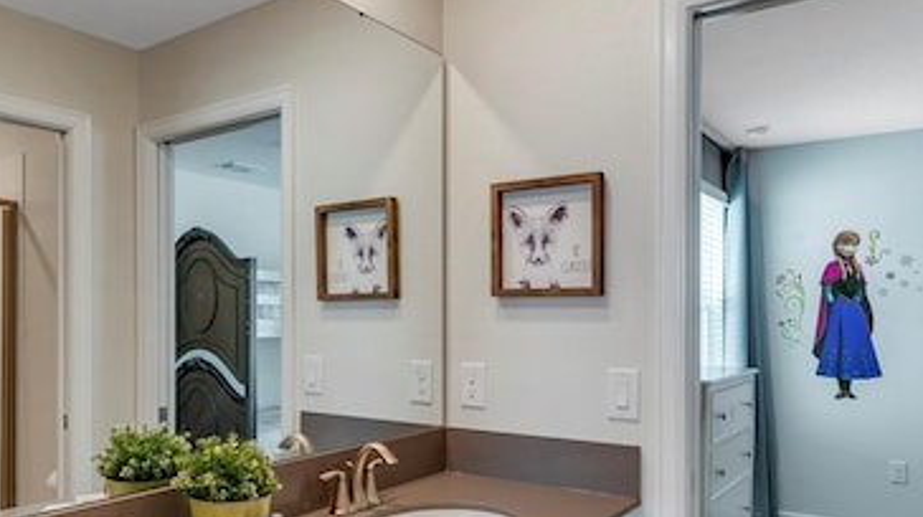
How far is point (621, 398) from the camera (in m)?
1.780
